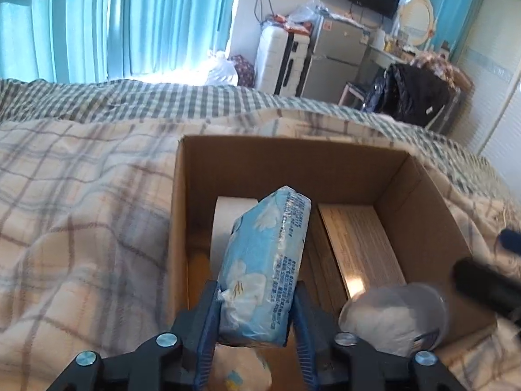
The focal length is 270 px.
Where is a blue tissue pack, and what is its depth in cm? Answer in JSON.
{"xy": [266, 241], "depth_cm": 11.4}
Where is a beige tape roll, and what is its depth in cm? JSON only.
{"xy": [229, 207], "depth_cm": 18.7}
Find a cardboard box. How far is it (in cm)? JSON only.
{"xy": [335, 173], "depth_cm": 23.9}
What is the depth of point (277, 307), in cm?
10.1
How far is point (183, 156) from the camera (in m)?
0.184
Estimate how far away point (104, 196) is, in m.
0.209
